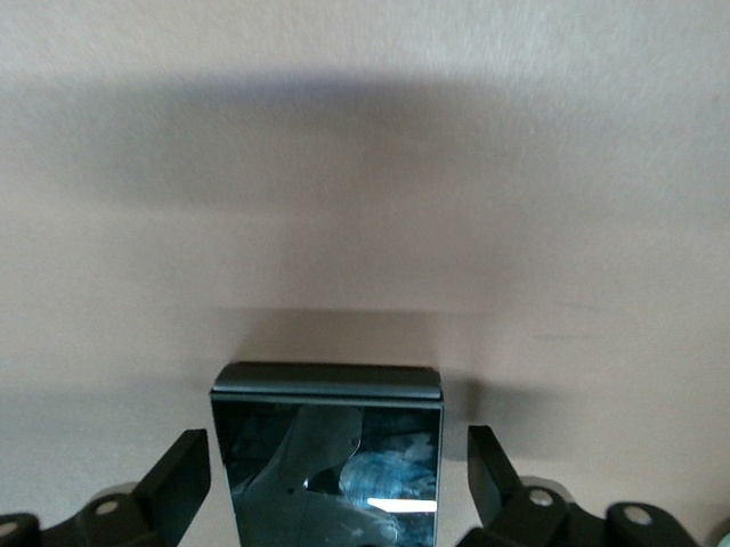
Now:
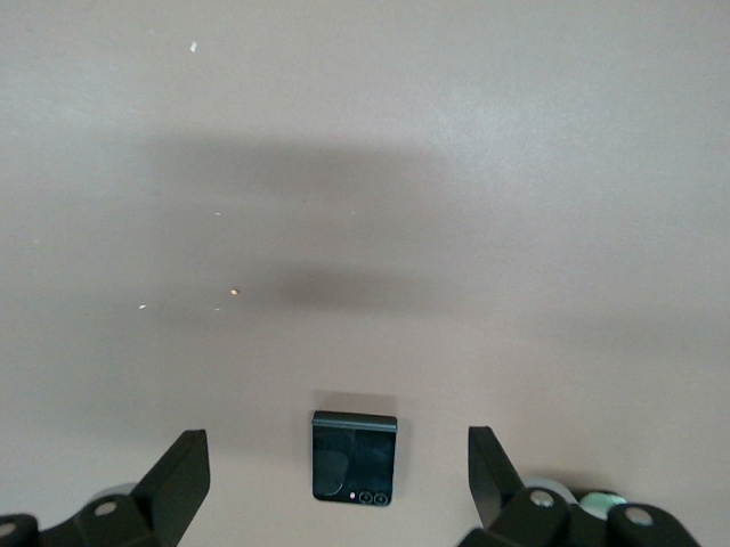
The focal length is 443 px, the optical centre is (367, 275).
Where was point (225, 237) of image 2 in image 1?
out of view
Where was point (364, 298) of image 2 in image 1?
out of view
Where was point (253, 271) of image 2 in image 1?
out of view
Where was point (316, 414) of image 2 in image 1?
[223, 369]
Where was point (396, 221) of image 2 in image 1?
out of view
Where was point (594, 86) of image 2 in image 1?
out of view
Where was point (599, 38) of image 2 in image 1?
out of view
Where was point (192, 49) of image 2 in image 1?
out of view
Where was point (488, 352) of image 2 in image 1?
[706, 158]
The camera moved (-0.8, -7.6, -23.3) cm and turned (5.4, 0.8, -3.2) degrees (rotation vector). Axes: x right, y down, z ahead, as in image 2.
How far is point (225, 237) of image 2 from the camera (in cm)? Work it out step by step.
Match in image 1: out of view, so can't triangulate
Depth by eye: about 34.2 cm
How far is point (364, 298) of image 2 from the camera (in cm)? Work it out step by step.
Match in image 1: out of view, so can't triangulate
Depth by eye: about 34.7 cm
